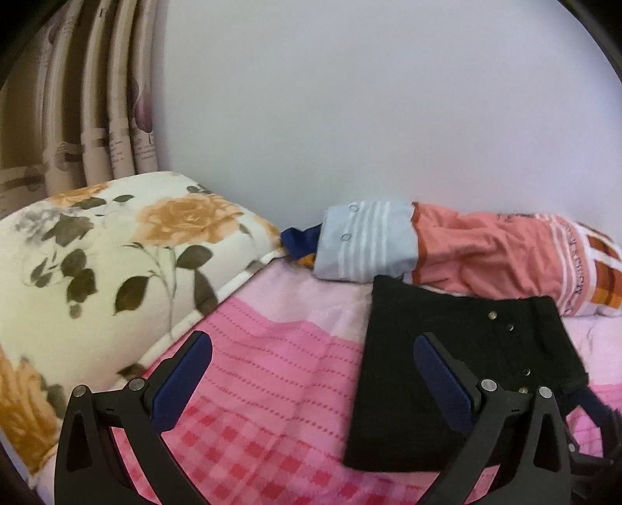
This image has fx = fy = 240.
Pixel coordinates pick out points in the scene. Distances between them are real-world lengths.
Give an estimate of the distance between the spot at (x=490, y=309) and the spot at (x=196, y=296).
My estimate is 37.3 centimeters.

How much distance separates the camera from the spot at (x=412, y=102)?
It's 37.5 centimeters away.

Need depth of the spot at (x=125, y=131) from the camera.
The camera is 44.9 centimeters from the spot at (x=125, y=131).

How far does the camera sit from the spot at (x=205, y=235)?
Somewhere near 32.3 centimeters.

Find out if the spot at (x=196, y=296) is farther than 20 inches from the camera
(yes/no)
no

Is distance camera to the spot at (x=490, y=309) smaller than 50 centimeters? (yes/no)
yes

